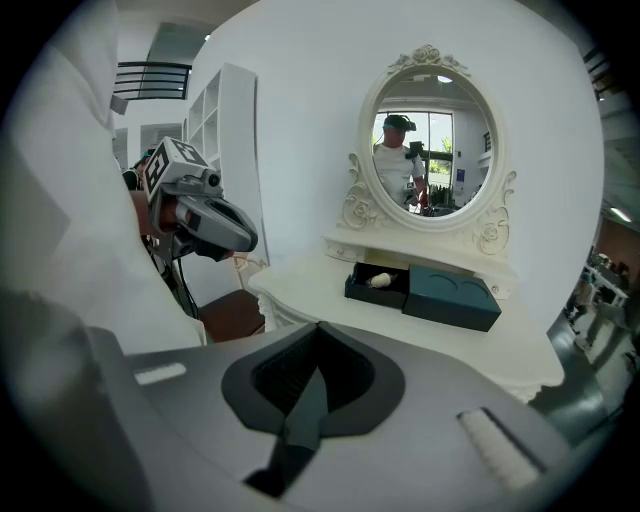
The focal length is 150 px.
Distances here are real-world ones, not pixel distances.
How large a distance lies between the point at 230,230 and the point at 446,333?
1.529ft

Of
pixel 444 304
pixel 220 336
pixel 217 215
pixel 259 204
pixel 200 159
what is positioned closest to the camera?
pixel 217 215

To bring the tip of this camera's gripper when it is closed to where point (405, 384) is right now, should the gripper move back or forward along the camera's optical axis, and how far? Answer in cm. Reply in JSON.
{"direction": "back", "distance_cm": 6.5}

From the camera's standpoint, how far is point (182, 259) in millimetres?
658

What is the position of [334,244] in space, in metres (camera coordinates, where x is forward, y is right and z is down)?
(0.607, 0.060, -0.035)

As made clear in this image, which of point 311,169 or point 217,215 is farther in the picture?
point 311,169

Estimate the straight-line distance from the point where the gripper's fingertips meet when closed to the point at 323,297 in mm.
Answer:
319

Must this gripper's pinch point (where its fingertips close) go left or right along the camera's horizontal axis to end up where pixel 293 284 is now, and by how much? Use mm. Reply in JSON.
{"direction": "left", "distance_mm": 77}

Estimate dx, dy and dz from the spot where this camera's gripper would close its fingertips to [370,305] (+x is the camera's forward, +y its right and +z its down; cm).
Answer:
(27.3, 14.2, 8.6)

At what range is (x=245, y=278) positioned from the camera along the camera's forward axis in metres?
0.963

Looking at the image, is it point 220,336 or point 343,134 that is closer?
point 343,134

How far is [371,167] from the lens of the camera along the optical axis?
520 mm

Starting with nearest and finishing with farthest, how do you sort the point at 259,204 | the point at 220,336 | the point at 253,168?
the point at 220,336 < the point at 253,168 < the point at 259,204

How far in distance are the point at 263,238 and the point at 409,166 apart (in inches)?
40.83

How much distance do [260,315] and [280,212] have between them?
2.106 feet

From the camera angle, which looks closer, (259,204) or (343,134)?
(343,134)

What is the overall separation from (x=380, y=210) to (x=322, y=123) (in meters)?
0.498

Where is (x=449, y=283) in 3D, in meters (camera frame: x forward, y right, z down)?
(0.325, 0.344, 0.080)

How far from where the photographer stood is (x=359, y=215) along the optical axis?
61.1 centimetres

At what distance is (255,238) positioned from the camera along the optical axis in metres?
0.165

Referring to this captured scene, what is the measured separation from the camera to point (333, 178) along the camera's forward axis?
66.6 cm

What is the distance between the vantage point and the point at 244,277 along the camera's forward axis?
96.3cm

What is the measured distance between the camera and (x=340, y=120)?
0.537 meters

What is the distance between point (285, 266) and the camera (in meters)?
0.577

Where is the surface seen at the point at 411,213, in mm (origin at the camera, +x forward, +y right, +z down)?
(519, 352, -153)

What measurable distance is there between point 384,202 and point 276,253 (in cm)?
84.4

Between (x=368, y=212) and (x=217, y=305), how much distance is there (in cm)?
100.0
